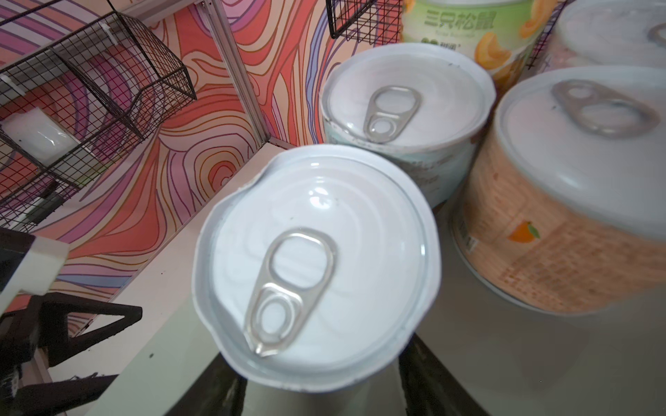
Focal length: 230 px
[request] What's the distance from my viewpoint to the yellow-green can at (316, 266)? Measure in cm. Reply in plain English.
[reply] The yellow-green can at (316, 266) sits 7.0 cm from the camera.
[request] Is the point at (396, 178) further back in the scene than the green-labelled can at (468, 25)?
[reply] No
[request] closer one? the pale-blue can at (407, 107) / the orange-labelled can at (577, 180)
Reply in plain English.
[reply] Of the pale-blue can at (407, 107) and the orange-labelled can at (577, 180), the camera is closer to the orange-labelled can.
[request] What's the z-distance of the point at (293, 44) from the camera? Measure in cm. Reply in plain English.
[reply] The point at (293, 44) has a depth from the camera of 50.4 cm.
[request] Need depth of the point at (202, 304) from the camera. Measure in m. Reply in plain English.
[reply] Seen from the camera, the point at (202, 304) lies at a depth of 0.066 m.
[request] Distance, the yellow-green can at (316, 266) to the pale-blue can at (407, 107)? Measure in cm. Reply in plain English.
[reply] The yellow-green can at (316, 266) and the pale-blue can at (407, 107) are 7.6 cm apart.
